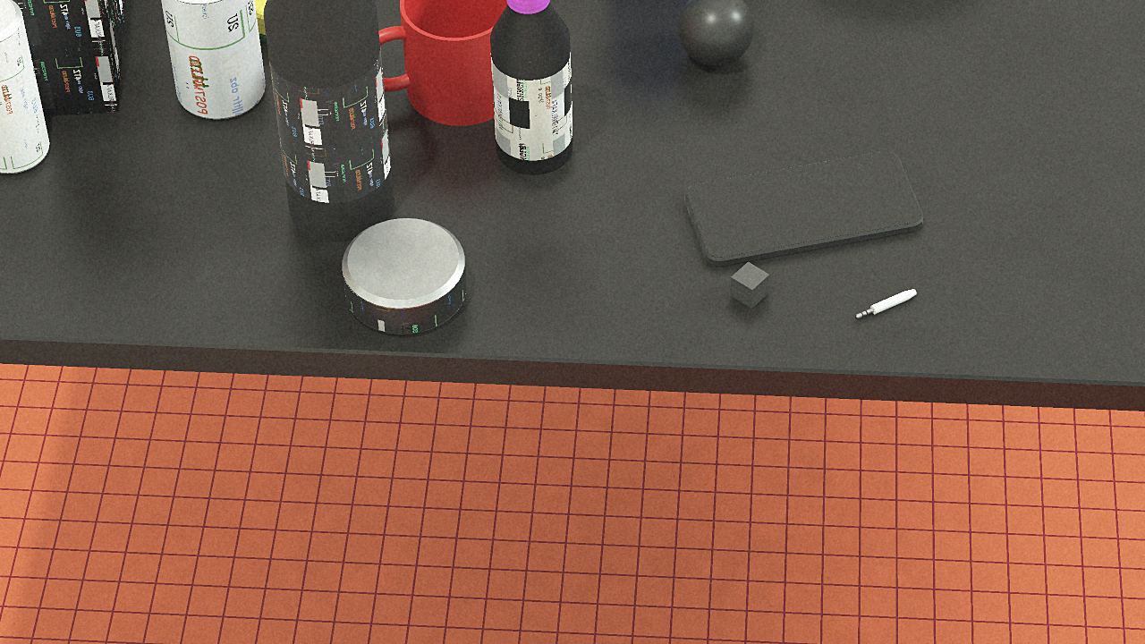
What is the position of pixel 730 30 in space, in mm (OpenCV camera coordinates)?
(116, -214, 2162)

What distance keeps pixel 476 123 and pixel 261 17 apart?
188mm

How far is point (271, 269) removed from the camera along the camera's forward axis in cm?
207.2

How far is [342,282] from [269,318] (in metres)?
0.059

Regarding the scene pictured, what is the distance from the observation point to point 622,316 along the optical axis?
203.6cm

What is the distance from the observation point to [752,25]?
2.179 meters

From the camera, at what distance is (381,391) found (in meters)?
2.864

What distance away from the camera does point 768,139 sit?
2149 mm

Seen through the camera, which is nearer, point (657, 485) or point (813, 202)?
point (813, 202)

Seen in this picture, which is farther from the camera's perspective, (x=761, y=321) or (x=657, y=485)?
(x=657, y=485)

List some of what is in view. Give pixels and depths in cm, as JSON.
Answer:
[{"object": "can", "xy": [404, 275], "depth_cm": 201.7}, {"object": "ball", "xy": [716, 30], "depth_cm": 216.0}]

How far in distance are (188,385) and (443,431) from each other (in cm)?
25.9

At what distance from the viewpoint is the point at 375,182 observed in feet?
6.765

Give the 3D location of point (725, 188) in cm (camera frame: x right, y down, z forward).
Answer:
(10.9, -9.6, 210.5)

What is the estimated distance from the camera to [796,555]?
8.927ft

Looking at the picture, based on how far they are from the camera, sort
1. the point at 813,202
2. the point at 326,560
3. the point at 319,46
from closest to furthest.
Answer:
the point at 319,46 → the point at 813,202 → the point at 326,560

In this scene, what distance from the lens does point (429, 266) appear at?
2.022 metres

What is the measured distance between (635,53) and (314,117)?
12.45 inches
